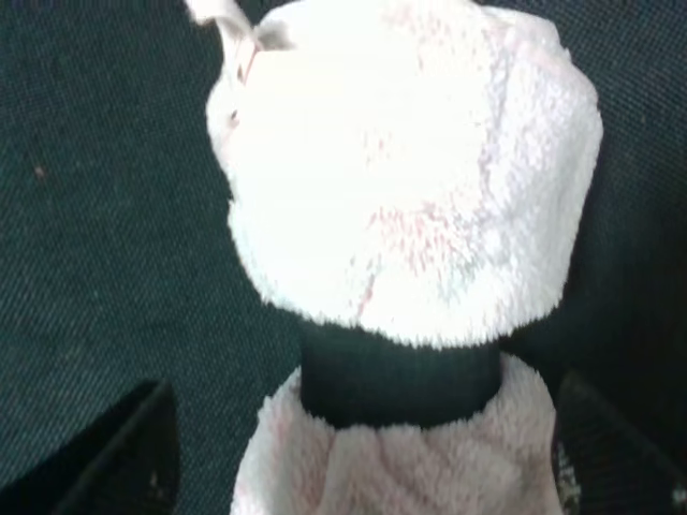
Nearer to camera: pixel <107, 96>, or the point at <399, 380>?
the point at <399, 380>
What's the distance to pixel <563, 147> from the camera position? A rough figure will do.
6 in
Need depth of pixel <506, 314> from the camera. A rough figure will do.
6 in
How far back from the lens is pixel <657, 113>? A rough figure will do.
8 in
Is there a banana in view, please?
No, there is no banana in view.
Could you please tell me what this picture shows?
It shows a fluffy, pale pink and white cloth item with a black band around its middle, lying on dark woven fabric.
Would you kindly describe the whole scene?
A soft, fuzzy, pale item lies on a dark woven surface, with a smooth black band separating its brightly lit upper part from its pinker lower part. A small strip of pale fabric sticks out at the upper left. Dark, blurry shapes that look like gripper fingers appear at the lower left and lower right.
